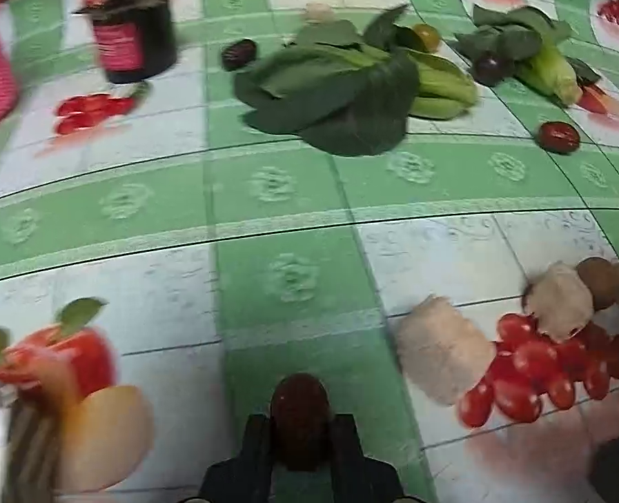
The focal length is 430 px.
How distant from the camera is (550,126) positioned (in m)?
0.220

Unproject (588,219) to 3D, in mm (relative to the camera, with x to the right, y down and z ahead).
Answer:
(150, -23, 194)

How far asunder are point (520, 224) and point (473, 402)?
0.314ft

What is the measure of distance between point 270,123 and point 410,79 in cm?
7.7

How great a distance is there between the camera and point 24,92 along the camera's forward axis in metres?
0.272

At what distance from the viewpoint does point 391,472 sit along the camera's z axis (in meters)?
0.088

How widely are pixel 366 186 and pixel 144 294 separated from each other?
0.356 ft

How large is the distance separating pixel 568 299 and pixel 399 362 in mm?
70

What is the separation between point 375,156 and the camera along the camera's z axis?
0.685 ft

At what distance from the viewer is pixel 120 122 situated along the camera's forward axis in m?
0.230

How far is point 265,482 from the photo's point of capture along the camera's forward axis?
3.45 inches

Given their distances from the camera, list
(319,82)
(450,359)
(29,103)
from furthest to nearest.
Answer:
(29,103)
(319,82)
(450,359)

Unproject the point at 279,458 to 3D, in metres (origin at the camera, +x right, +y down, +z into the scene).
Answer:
(-0.009, 0.061, 0.116)

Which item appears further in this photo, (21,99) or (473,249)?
(21,99)

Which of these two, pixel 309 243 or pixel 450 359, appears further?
pixel 309 243

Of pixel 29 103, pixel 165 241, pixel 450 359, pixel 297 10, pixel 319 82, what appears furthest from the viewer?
pixel 297 10

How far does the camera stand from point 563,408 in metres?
0.131

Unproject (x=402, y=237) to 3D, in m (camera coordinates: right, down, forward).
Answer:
(0.039, -0.006, 0.177)

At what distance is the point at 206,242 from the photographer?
0.172 m

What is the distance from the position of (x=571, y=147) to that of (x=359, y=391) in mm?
201

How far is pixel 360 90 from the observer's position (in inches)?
8.11

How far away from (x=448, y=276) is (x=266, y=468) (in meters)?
0.108

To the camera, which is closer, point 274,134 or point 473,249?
point 473,249
